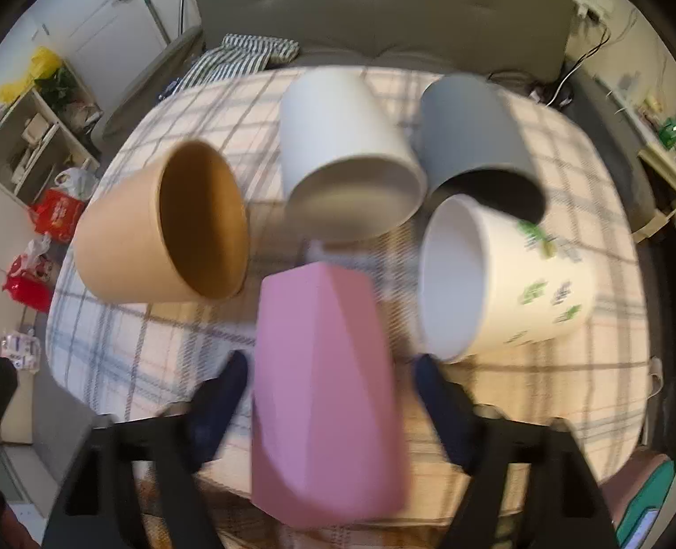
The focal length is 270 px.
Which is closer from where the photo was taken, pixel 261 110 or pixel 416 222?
pixel 416 222

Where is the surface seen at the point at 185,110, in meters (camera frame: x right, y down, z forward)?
(-0.185, -0.203, 0.251)

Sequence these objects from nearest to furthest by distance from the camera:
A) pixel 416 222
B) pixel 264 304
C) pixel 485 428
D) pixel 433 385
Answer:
pixel 485 428
pixel 433 385
pixel 264 304
pixel 416 222

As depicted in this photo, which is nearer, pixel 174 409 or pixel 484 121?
pixel 174 409

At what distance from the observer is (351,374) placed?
0.296 feet

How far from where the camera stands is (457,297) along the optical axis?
0.419 ft

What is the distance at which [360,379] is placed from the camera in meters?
0.091

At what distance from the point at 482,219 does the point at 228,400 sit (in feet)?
0.356

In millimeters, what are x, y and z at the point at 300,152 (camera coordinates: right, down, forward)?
(-17, -56, 115)

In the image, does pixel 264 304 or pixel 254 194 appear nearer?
pixel 264 304

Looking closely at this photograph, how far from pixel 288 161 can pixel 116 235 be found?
0.297 ft

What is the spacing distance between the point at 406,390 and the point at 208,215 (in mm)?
158

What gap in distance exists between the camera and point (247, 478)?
11.5 cm

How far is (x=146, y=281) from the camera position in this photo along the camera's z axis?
0.346ft

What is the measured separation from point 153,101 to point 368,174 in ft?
2.871

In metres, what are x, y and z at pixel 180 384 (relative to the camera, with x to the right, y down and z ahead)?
(-0.097, 0.067, 0.139)

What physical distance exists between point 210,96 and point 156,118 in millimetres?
84

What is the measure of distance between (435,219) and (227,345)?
0.134 metres

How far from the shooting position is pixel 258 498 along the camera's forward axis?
0.244 feet

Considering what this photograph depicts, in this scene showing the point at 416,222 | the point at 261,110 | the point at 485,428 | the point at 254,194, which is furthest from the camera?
the point at 261,110

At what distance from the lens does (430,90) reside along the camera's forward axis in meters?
0.145

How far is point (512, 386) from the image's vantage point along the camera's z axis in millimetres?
124

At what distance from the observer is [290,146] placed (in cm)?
12.3
